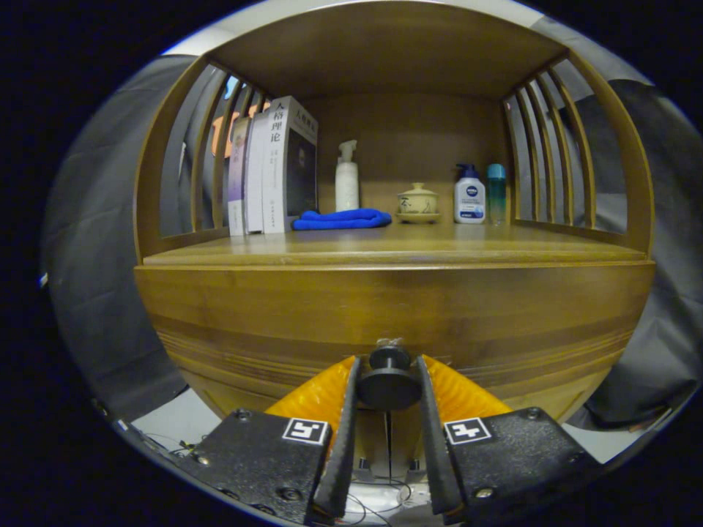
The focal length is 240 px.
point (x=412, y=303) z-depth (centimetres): 15.1
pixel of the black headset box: not visible
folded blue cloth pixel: (x=342, y=219)
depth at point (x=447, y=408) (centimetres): 8.1
